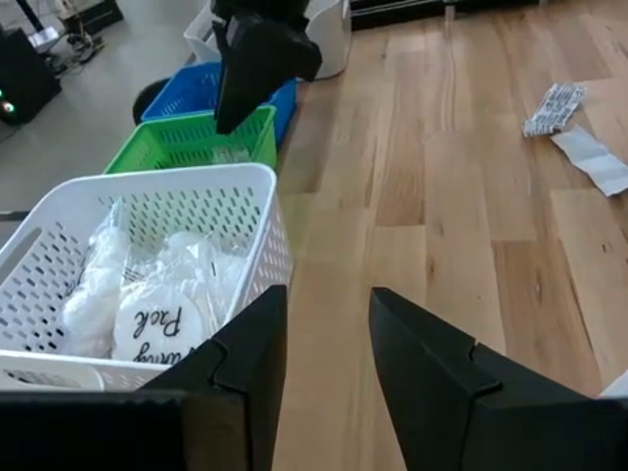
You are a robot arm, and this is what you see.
**From this vantage point, how far off is the spot at 381,370? [m]**
0.097 metres

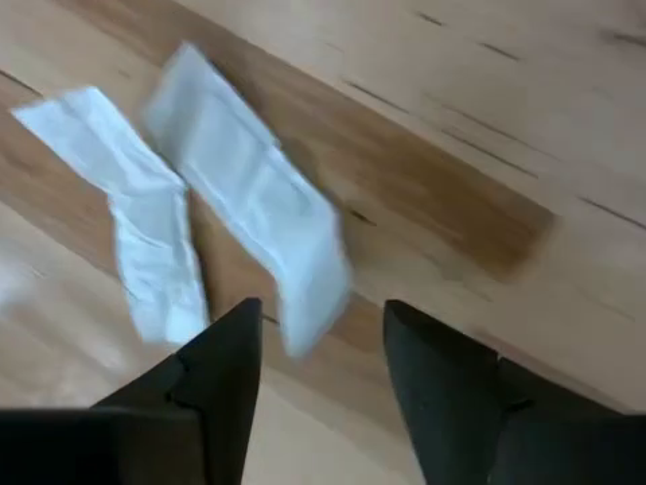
**From this vantage point, how far off is the spot at 47,22? [m]**
0.125 metres

